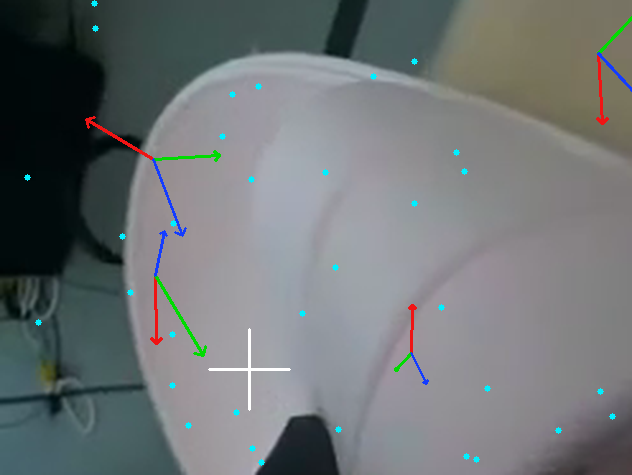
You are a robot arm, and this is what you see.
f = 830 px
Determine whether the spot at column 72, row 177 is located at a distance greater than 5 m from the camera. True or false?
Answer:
false
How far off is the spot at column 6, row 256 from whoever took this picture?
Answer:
2.02 m
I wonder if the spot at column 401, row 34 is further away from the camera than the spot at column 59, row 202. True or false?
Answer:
false
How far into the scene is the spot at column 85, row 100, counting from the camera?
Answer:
2.10 m
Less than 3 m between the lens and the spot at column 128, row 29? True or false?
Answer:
true
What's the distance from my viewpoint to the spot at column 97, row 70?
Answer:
2.13 m
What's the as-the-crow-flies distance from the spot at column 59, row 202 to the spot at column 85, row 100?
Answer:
0.27 m
